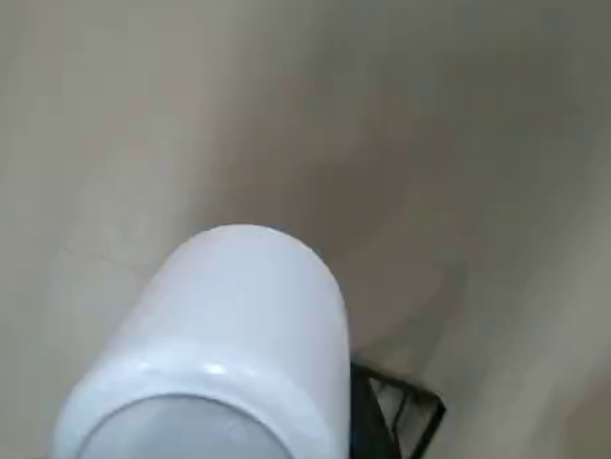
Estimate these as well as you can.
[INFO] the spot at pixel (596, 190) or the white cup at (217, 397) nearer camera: white cup at (217, 397)
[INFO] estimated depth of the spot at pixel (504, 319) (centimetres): 34.8
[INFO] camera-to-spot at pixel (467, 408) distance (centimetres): 35.4
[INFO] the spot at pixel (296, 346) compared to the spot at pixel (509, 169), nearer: spot at pixel (296, 346)
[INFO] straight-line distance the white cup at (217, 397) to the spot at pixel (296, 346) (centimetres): 2.3
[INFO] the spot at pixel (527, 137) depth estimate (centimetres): 33.3
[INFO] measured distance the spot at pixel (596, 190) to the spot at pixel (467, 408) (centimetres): 16.0
